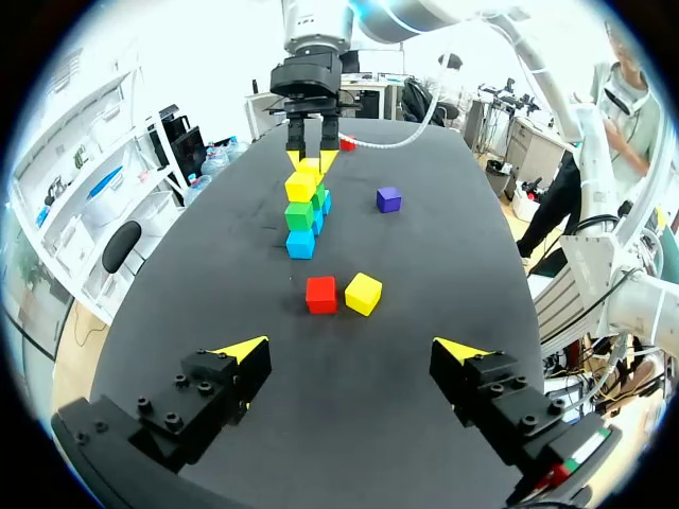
Does the red cube at (321, 296) stretch wider than 0.01 m? True or false? Answer: true
The purple cube at (387, 195) — depth? In meters, please. Use a full sentence. Answer: The distance from the camera to the purple cube at (387, 195) is 0.344 m.
Q: distance between the purple cube at (387, 195) and the red cube at (321, 296)? In meters, please. Use a full sentence. Answer: The vector from the purple cube at (387, 195) to the red cube at (321, 296) has a length of 0.200 m.
